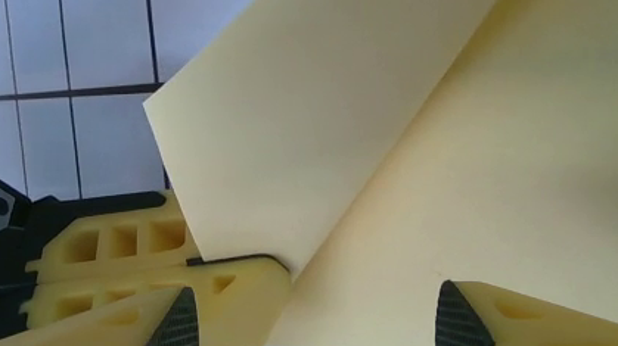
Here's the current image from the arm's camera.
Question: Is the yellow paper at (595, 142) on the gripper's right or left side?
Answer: right

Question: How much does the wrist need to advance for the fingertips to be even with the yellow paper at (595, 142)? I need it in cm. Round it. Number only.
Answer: 3

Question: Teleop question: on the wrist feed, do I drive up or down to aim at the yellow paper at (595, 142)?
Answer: up

